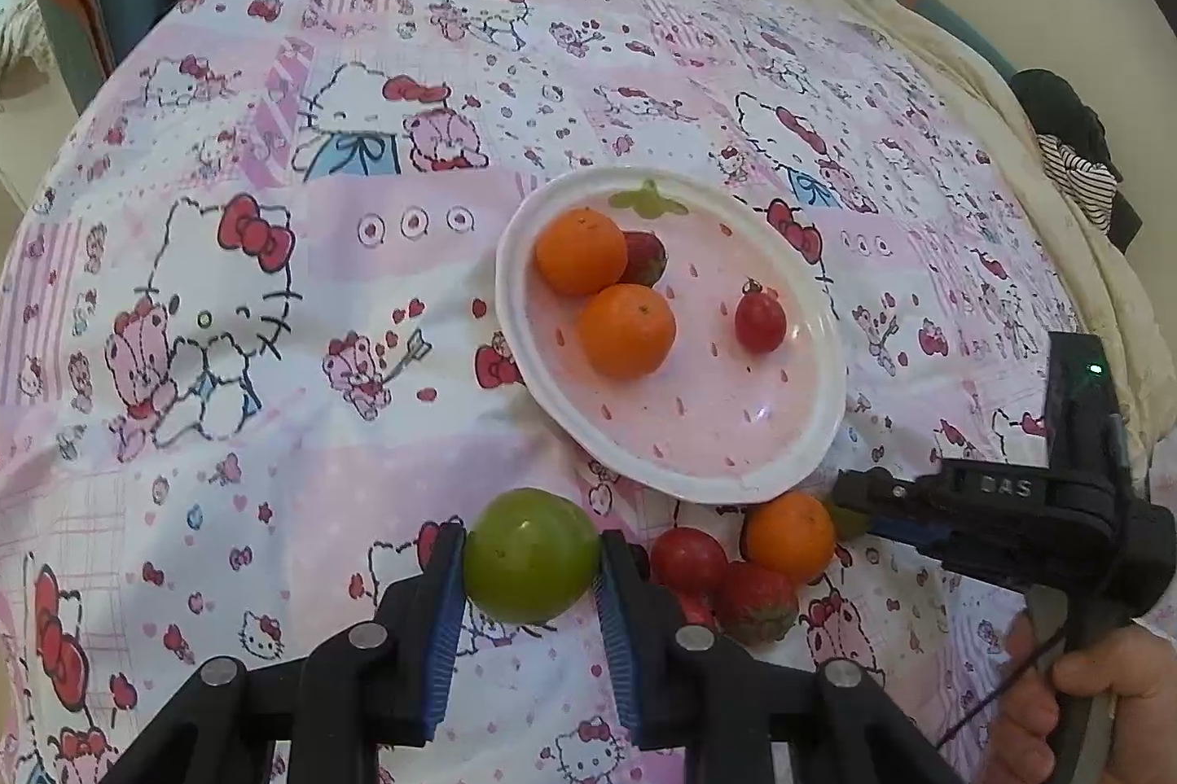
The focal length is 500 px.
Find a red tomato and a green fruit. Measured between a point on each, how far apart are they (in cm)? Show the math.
Red tomato: at (690, 562), depth ≈ 18.6 cm
Green fruit: at (532, 548), depth ≈ 10.0 cm
Gap in the image plane ≈ 7.1 cm
Depth gap = 18.6 - 10.0 = 8.6 cm
Distance = sqrt(gap in the image plane^2 + depth gap^2) = sqrt(7.1^2 + 8.6^2) = 11.2 cm
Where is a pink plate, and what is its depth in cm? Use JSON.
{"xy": [726, 423], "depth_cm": 24.3}
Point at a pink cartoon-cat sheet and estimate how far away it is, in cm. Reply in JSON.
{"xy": [247, 372], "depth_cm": 19.4}
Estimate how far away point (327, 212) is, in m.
0.217
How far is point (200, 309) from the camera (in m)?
0.187
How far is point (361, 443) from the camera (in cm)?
18.6
